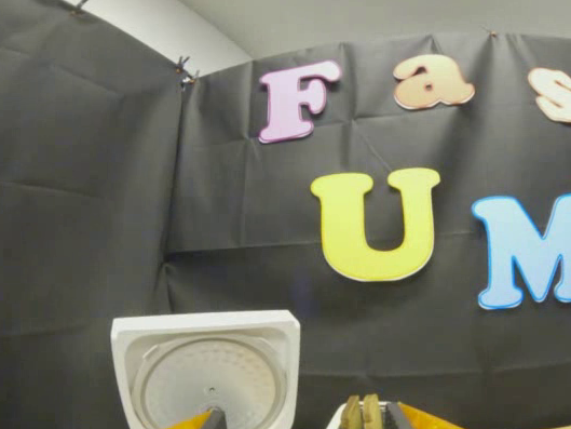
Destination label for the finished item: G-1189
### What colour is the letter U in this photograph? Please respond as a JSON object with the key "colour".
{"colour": "yellow"}

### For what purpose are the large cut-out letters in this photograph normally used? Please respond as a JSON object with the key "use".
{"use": "displaying words or decorating a surface"}

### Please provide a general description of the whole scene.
The scene shows a dark, creased sheet hung as a backdrop, with several large cut-out letters attached to it. In front of it, towards the lower left, stands a white, rounded-square object with a circular inner panel. Parts of other objects are visible along the bottom edge.

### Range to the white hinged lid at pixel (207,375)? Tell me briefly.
Depth: 41.3 cm.

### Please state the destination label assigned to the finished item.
The destination label for the finished item is G-1189.

